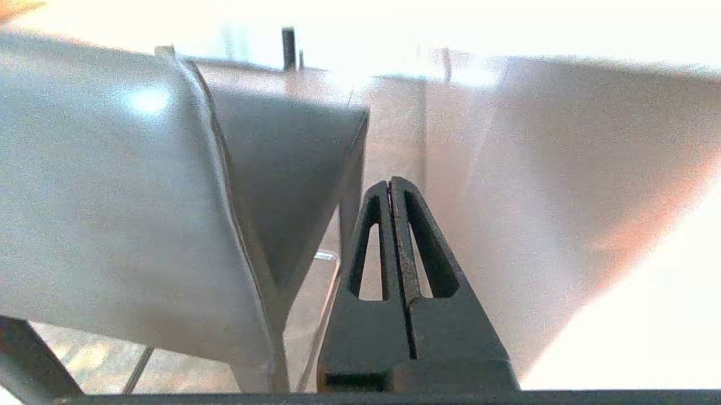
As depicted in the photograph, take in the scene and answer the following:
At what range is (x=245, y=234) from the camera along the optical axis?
209 millimetres

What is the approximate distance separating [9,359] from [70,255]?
35.0 cm

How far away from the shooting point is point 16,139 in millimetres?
165

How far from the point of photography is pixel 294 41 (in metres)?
1.84

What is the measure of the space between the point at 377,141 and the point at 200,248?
1.40 meters

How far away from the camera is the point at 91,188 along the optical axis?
0.18 metres

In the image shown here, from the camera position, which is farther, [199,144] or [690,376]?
[690,376]

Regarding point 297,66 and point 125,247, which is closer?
point 125,247

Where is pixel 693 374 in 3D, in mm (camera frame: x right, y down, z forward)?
(359, 188, 392)

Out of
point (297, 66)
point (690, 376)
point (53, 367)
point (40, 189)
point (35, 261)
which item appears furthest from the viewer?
point (297, 66)

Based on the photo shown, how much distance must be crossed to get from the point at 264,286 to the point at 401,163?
1.25 m

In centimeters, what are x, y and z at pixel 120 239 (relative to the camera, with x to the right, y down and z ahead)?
(-14.2, 2.1, 20.7)

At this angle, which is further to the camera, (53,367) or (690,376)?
(53,367)

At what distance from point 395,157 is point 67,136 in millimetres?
1361

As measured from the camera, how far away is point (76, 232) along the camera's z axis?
20.8 centimetres

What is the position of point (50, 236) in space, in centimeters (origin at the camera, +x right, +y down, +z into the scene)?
(-19.1, 2.0, 21.6)

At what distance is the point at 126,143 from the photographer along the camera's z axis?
0.16m

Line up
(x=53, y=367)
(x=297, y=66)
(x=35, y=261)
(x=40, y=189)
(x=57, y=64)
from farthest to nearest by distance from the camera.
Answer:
(x=297, y=66), (x=53, y=367), (x=35, y=261), (x=40, y=189), (x=57, y=64)

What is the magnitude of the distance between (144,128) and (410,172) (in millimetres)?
1309

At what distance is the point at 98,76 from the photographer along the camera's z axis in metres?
0.14

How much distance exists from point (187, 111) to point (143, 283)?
148 millimetres

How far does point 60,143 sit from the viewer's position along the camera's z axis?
0.531ft

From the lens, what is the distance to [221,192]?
0.18 metres
